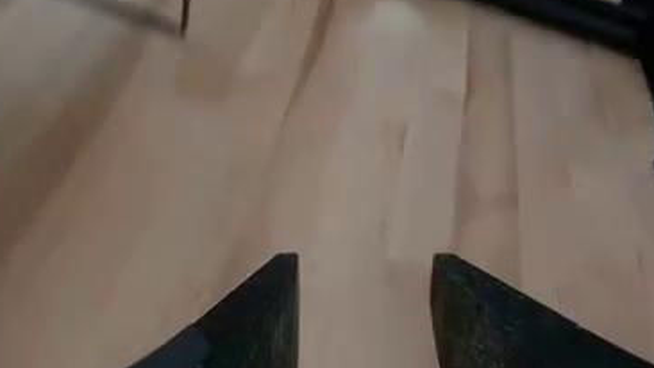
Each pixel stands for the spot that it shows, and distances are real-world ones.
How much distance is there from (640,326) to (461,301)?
36.8cm

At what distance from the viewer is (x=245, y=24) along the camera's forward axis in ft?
1.612

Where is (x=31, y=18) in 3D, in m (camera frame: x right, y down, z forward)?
(-0.221, -0.124, 0.429)

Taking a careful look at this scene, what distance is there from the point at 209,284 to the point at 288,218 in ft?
0.231

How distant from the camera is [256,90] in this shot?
0.443 metres

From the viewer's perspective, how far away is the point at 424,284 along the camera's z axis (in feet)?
1.202

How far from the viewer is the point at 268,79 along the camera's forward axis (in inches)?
17.89

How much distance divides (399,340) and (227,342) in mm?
281

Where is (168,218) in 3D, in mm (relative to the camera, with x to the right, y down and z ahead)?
(-95, 21, 348)

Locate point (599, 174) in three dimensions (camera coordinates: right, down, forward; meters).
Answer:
(0.228, -0.008, 0.486)

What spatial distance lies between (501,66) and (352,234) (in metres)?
0.273

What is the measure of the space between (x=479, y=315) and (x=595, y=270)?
1.229 feet

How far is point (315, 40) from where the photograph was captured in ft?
1.652

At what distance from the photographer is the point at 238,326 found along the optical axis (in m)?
0.075

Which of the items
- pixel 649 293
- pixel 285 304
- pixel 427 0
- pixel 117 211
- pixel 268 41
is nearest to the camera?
pixel 285 304

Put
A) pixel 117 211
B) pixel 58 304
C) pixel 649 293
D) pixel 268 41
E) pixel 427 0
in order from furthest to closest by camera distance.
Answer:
pixel 427 0, pixel 268 41, pixel 649 293, pixel 117 211, pixel 58 304

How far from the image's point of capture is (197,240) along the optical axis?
343 millimetres

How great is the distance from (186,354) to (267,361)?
10 mm

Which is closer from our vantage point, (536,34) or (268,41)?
(268,41)

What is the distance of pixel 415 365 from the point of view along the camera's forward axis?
32.8cm

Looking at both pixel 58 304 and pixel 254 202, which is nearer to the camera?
pixel 58 304

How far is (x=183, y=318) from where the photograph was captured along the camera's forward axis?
30.9 cm
